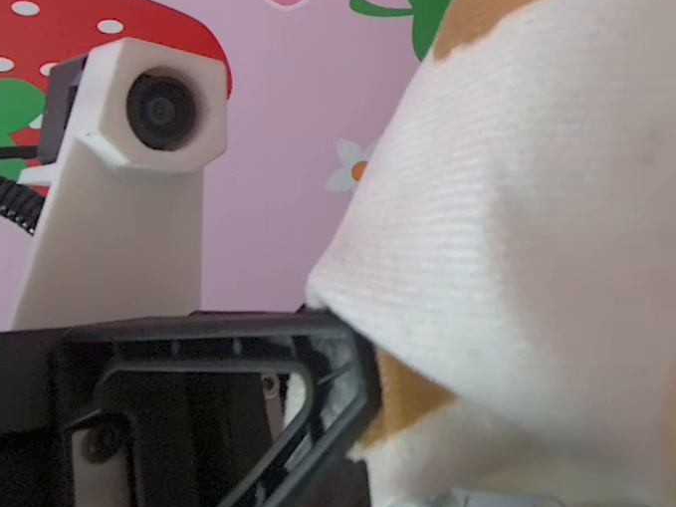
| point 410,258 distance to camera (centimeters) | 9.3 |
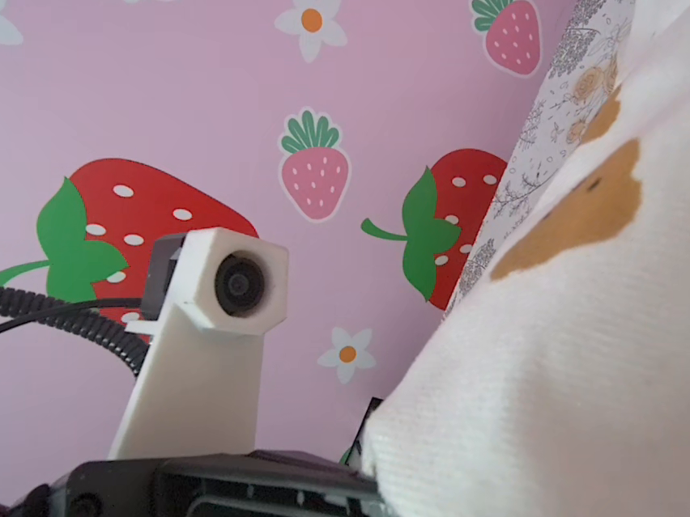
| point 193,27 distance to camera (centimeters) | 50.6 |
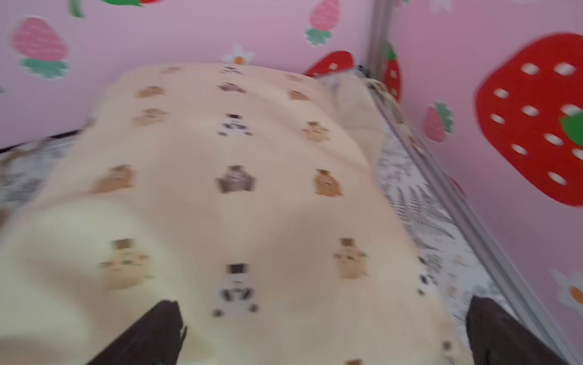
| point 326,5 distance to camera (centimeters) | 48.5 |
